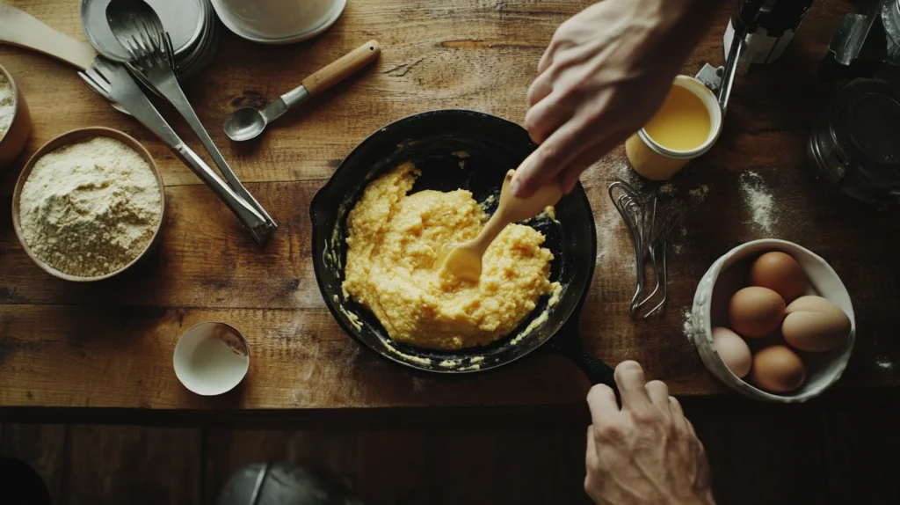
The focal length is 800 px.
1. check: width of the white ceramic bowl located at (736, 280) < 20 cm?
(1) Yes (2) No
(1)
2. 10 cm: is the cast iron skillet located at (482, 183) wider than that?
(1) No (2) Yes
(2)
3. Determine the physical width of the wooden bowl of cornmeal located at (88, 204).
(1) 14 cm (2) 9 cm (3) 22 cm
(1)
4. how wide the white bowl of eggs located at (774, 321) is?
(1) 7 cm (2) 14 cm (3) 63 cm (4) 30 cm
(2)
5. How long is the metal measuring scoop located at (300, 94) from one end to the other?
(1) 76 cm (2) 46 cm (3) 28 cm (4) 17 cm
(4)
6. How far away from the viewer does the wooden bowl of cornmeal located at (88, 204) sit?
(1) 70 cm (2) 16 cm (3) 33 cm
(1)
